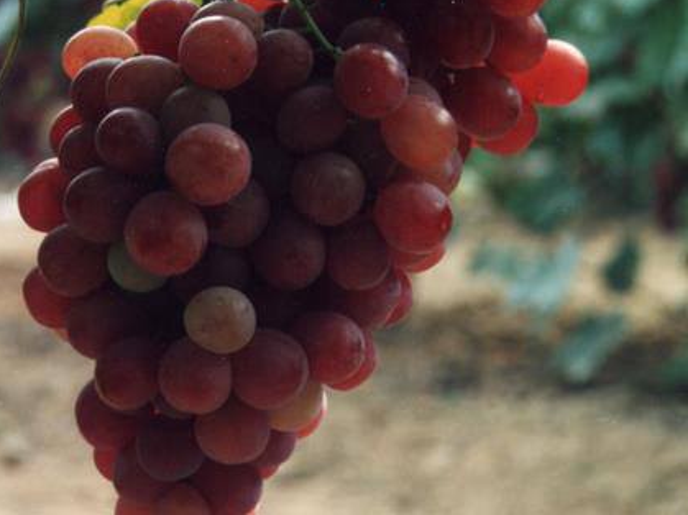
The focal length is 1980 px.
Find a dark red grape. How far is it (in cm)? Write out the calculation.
Pixel: (143, 82)
Edge pixels: (107, 94), (181, 71)
Span in pixels = sqrt((181 - 107)^2 + (94 - 71)^2) = 77 px
Actual span ≈ 1.8 cm
Depth = focal length * actual span / span in pixels = 1980 * 1.8 / 77 = 46.3 cm
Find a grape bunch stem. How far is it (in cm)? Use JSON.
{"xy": [293, 0], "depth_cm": 47.0}
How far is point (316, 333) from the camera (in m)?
0.46
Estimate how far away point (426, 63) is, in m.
0.49
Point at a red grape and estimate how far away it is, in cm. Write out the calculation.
Pixel: (207, 164)
Edge pixels: (165, 159), (248, 168)
Span in pixels = sqrt((248 - 165)^2 + (168 - 159)^2) = 83 px
Actual span ≈ 1.9 cm
Depth = focal length * actual span / span in pixels = 1980 * 1.9 / 83 = 45.3 cm
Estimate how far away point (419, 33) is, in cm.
48.7
